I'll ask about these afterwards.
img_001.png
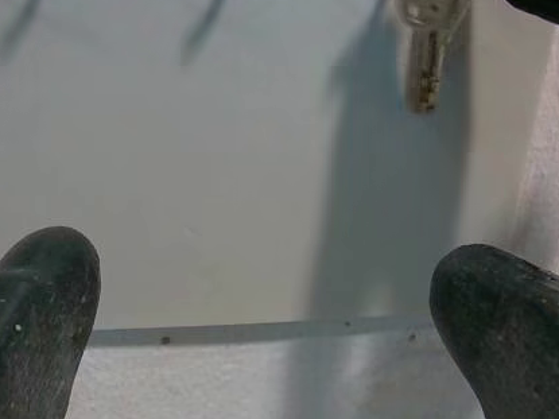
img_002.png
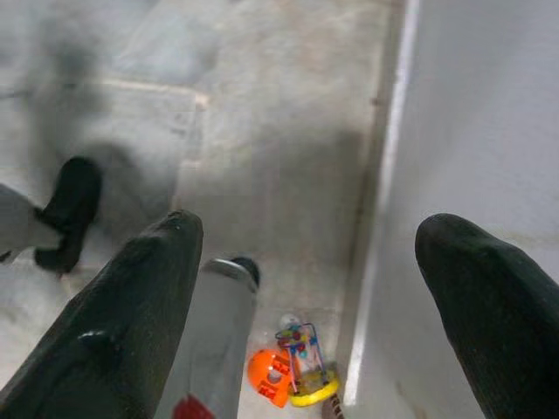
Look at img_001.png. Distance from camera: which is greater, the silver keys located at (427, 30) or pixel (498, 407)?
silver keys located at (427, 30)
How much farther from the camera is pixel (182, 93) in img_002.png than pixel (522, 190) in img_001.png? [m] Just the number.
0.382
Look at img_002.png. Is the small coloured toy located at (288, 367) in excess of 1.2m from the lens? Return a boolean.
False
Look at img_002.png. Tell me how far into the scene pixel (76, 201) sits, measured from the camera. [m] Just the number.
0.568
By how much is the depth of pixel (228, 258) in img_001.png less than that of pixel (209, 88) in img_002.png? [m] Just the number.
0.404
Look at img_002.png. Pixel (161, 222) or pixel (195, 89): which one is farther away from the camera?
pixel (195, 89)
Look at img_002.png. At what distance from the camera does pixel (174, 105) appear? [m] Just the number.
0.622
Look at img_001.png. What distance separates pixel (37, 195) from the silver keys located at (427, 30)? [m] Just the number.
0.154
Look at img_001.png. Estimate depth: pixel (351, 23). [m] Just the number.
0.195
